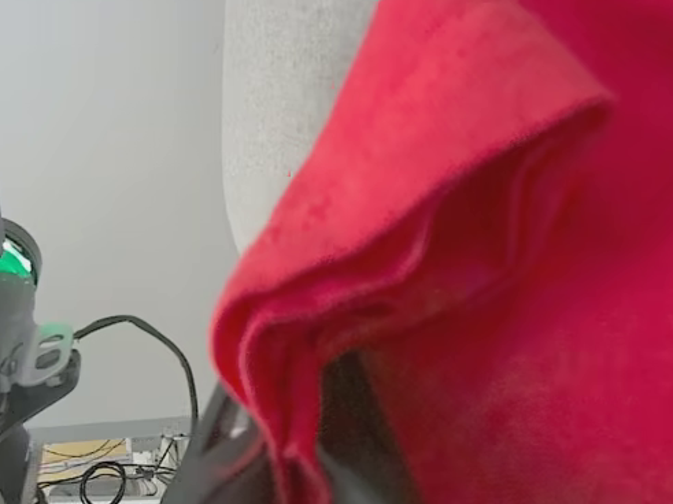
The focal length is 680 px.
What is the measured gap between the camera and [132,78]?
1.958 ft

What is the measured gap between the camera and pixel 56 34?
0.569 meters

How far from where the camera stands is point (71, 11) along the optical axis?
1.869 feet

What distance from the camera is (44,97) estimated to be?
0.574 m
